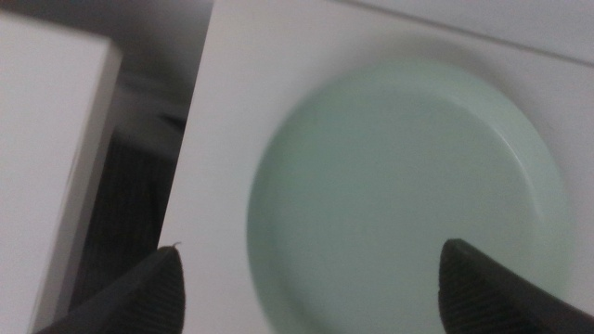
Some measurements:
Counting only the direction the gripper points, the pale mint green bowl at (406, 165) is ahead of the jaw tips by 144 mm.
The arm's lateral step to align the jaws with the pale mint green bowl at (406, 165) is 64 mm right.
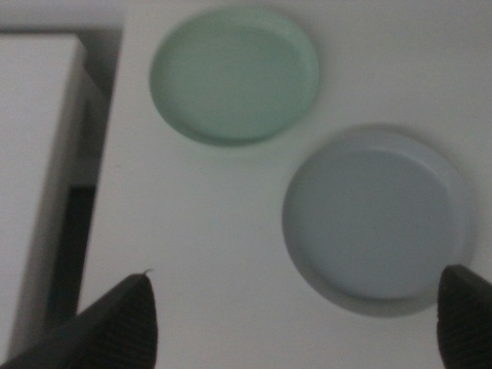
Counting only the direction the gripper points, the pale mint green bowl at (235, 68) is ahead of the jaw tips by 441 mm.
The arm's lateral step to align the jaws with the pale mint green bowl at (235, 68) is 55 mm left.
